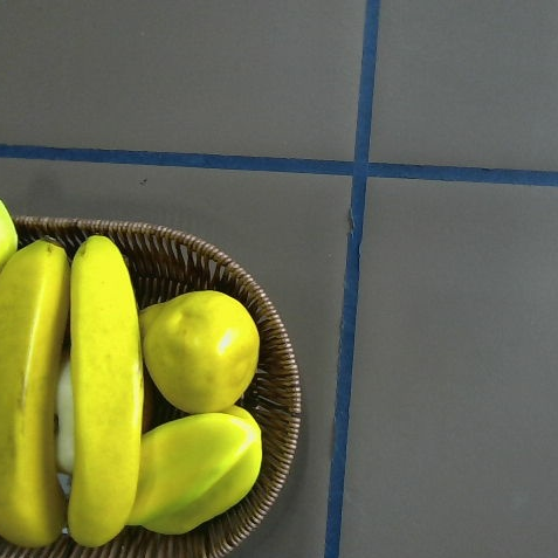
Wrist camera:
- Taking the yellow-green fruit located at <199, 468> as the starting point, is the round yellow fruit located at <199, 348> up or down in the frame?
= up
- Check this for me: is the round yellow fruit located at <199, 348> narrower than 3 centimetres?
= No.
